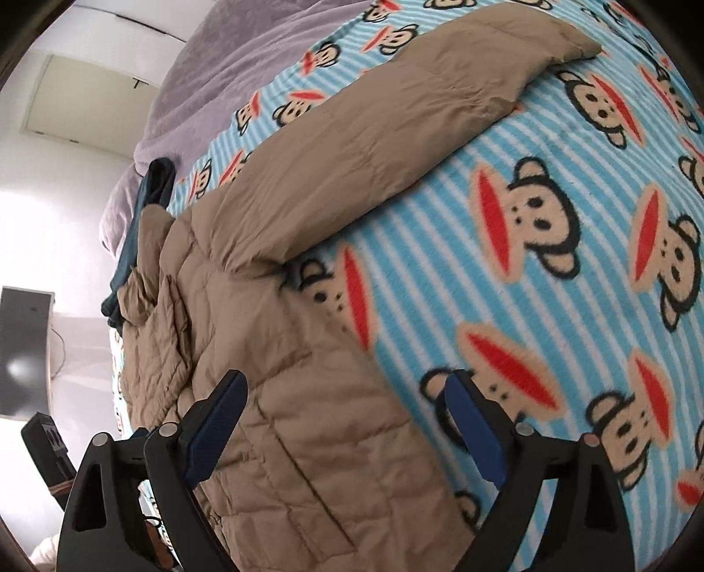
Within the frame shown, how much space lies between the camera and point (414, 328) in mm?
167

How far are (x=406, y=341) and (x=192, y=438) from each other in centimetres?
13.6

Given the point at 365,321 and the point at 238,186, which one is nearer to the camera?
the point at 365,321

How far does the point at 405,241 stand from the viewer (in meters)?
0.177

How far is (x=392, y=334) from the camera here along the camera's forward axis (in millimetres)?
174

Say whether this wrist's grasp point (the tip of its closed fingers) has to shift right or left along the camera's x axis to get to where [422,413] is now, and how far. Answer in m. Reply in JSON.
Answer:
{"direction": "right", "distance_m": 0.048}

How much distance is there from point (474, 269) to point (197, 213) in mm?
322

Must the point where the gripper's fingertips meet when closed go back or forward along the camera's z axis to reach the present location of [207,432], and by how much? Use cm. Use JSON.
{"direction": "back", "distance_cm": 5.9}

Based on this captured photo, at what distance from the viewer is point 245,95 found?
383mm

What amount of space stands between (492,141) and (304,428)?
24.4 centimetres

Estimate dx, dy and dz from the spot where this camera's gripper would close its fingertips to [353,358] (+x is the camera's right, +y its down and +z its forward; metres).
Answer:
(0.005, 0.002, 0.044)

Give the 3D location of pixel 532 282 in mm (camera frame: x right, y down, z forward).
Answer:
(108, -10, 129)

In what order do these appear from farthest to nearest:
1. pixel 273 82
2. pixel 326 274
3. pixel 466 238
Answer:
pixel 273 82 > pixel 326 274 > pixel 466 238

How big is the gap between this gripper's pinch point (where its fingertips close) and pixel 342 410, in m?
0.052

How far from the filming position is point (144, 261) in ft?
1.085

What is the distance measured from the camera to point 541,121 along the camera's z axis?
123 mm

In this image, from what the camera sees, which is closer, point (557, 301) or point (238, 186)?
point (557, 301)

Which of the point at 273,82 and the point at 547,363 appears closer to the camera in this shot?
the point at 547,363

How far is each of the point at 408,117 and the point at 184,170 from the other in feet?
1.688

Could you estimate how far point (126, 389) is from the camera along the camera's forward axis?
16.25 inches

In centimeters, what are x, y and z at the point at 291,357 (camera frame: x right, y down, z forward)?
(-3.9, 4.2, 19.3)

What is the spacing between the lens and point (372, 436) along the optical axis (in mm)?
155

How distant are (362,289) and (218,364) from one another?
0.493 feet

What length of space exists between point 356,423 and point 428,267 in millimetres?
109

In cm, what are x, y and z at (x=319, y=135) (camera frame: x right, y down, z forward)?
(-2.2, -14.4, 20.6)

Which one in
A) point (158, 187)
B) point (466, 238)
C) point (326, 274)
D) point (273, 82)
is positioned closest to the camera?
point (466, 238)

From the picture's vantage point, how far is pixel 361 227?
0.195 meters
